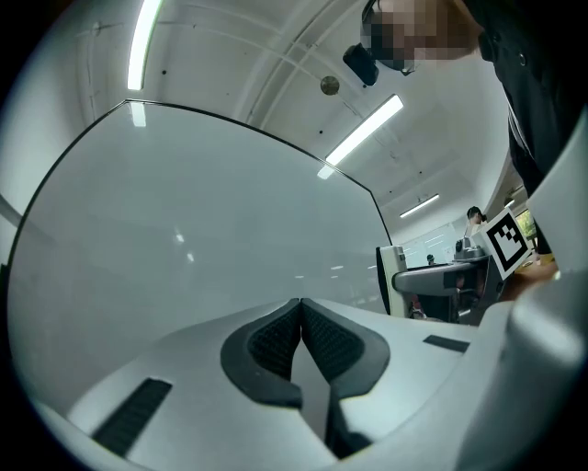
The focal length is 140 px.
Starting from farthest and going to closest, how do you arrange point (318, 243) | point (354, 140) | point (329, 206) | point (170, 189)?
point (354, 140)
point (329, 206)
point (318, 243)
point (170, 189)

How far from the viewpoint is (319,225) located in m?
0.363

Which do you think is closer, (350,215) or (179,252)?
(179,252)

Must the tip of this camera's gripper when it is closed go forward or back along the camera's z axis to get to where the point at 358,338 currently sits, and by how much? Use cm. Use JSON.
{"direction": "back", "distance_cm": 5.4}

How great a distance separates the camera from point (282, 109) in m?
1.724

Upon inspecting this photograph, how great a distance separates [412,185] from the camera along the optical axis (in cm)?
308.3

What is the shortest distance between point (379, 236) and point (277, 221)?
0.483m

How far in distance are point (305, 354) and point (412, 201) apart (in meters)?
5.077

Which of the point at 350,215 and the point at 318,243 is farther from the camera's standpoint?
the point at 350,215

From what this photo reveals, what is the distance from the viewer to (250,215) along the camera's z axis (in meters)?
0.269

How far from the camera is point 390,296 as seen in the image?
147 millimetres

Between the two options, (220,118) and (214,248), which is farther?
(220,118)

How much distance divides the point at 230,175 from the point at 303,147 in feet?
8.726

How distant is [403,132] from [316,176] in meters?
2.896

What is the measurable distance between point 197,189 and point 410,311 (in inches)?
15.63

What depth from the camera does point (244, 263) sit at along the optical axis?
227mm

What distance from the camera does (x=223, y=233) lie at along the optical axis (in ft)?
0.747

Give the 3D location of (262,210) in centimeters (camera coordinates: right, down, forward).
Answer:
(-7.2, -5.0, 29.0)

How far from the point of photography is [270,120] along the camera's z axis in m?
1.883

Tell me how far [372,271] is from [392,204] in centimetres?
465.8

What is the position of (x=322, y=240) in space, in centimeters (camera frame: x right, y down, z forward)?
(6.6, 1.8, 34.7)

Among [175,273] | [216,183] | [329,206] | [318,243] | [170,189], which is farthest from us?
[329,206]

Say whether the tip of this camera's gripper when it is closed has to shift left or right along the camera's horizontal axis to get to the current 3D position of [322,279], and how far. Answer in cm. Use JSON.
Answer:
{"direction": "right", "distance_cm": 5.2}

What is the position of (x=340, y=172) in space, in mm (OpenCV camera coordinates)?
(208, -287, 605)

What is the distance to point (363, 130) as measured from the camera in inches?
54.77

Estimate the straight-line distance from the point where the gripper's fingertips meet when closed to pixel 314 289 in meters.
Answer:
0.183

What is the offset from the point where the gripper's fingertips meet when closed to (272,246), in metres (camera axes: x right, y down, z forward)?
(-0.055, -0.028, 0.159)
